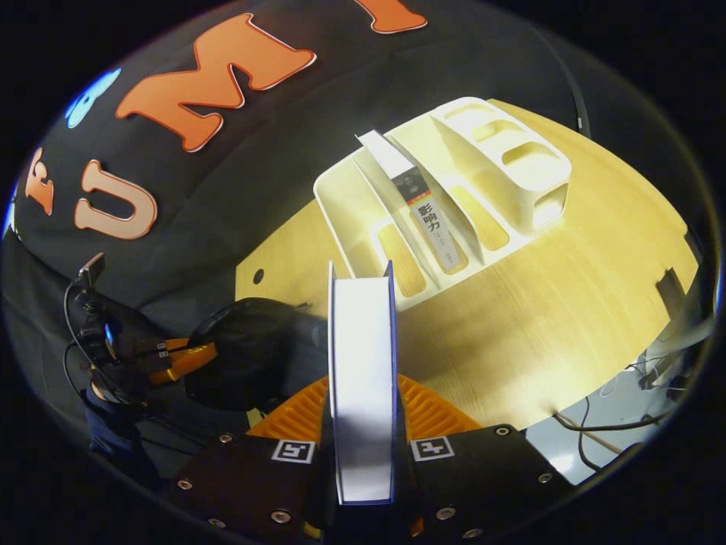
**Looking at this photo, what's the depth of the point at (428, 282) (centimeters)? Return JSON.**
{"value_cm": 38.9}

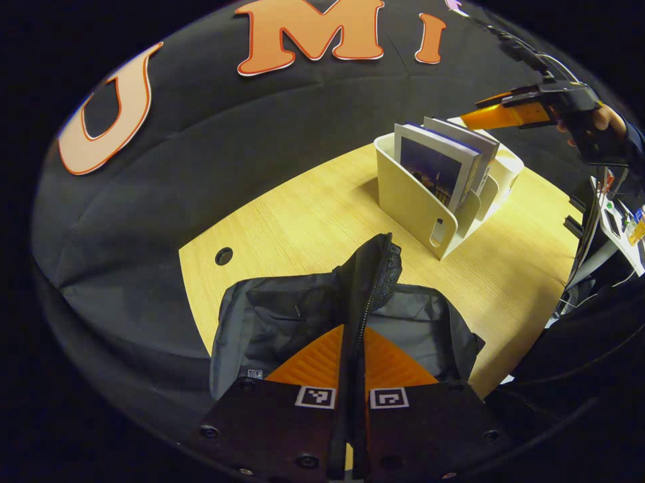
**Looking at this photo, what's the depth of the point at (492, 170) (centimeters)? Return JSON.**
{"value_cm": 35.2}

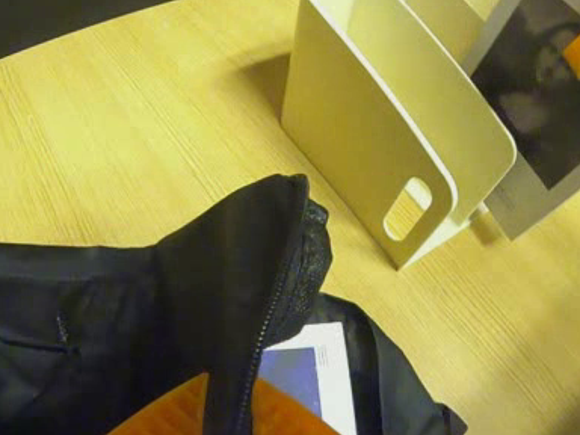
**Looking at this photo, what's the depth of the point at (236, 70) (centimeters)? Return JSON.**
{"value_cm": 54.0}

